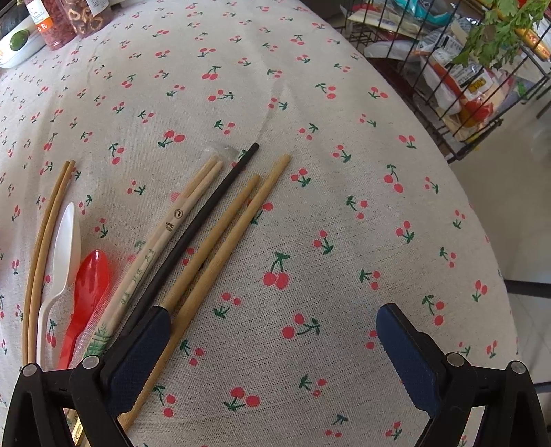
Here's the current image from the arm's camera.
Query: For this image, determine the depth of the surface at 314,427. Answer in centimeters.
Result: 10cm or so.
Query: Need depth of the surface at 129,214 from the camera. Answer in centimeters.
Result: 13cm or so.
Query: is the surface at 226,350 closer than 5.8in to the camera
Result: Yes
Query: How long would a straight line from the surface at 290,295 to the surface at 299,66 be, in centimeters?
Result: Best guess: 17cm.
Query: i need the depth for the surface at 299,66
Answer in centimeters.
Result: 17cm, roughly.
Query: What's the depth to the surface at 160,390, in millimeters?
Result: Around 102mm.
